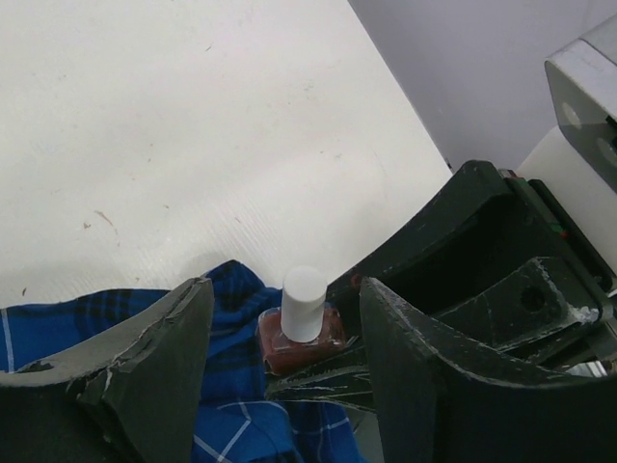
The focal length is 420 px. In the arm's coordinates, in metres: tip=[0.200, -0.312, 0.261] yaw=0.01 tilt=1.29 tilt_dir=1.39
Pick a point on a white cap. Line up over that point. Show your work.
White cap: pixel (306, 282)
Where the gripper would land: (285, 287)
Offset right in the image ≈ 0.003 m
Offset up in the image ≈ 0.000 m
Image right, in the arm's axes = (cos(yaw), sin(yaw)) = (cos(0.01), sin(0.01)) = (1.000, 0.010)
Image up, in the arm's axes = (-sin(yaw), cos(yaw)) = (-0.010, 1.000)
Move = offset right * image right + offset up * image up = 0.003 * (1.000, 0.010) + 0.000 * (-0.010, 1.000) = (0.003, 0.000) m
Goal = tip + move = (0.200, -0.312) + (0.003, 0.000) = (0.203, -0.312) m
Length of the move = sqrt(0.003^2 + 0.000^2) = 0.003 m
Lined up to begin with (within 0.02 m)? 0.003 < 0.02, so yes
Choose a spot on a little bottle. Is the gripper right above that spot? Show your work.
Little bottle: pixel (300, 332)
Where the gripper would land: (285, 287)
Offset right in the image ≈ 0.012 m
Offset up in the image ≈ -0.014 m
Image right, in the arm's axes = (cos(yaw), sin(yaw)) = (cos(0.01), sin(0.01)) = (1.000, 0.010)
Image up, in the arm's axes = (-sin(yaw), cos(yaw)) = (-0.010, 1.000)
Move = offset right * image right + offset up * image up = 0.012 * (1.000, 0.010) + (-0.014) * (-0.010, 1.000) = (0.012, -0.014) m
Goal = tip + move = (0.200, -0.312) + (0.012, -0.014) = (0.212, -0.326) m
Length of the move = sqrt(0.012^2 + (-0.014)^2) = 0.018 m
Lined up (within 0.02 m)? 0.018 < 0.02, so yes
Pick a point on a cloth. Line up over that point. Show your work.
Cloth: pixel (252, 429)
Where the gripper would land: (285, 287)
Offset right in the image ≈ 0.078 m (measured parallel to the ground, though from here the point appears left of the landing spot)
Offset up in the image ≈ -0.062 m
Image right, in the arm's axes = (cos(yaw), sin(yaw)) = (cos(0.01), sin(0.01)) = (1.000, 0.010)
Image up, in the arm's axes = (-sin(yaw), cos(yaw)) = (-0.010, 1.000)
Move = offset right * image right + offset up * image up = 0.078 * (1.000, 0.010) + (-0.062) * (-0.010, 1.000) = (0.079, -0.061) m
Goal = tip + move = (0.200, -0.312) + (0.079, -0.061) = (0.279, -0.373) m
Length of the move = sqrt(0.079^2 + (-0.061)^2) = 0.100 m
Lined up to begin with (within 0.02 m)? 0.100 >= 0.02, so no
